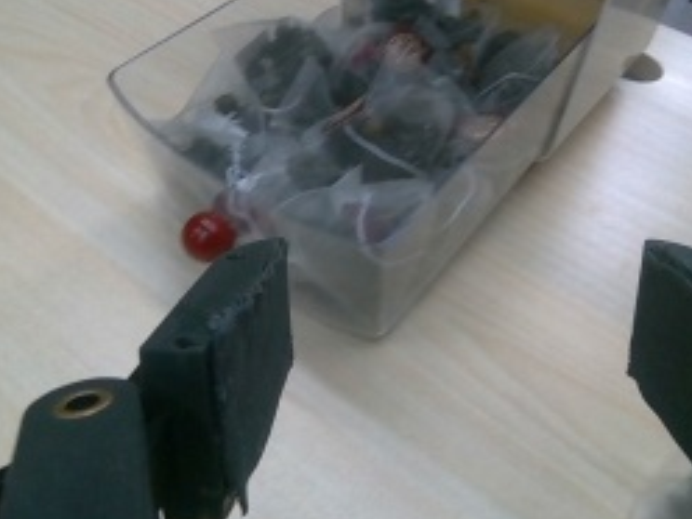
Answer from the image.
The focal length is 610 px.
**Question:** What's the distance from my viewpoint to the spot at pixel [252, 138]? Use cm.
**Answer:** 23.6

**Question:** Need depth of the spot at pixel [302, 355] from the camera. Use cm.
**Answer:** 21.5

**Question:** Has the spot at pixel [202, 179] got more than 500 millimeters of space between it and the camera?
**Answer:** no

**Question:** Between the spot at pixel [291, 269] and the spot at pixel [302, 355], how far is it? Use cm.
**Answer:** 3.3

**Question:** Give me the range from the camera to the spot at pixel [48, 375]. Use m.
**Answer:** 0.206

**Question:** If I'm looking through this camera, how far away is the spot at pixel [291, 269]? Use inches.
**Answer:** 8.0

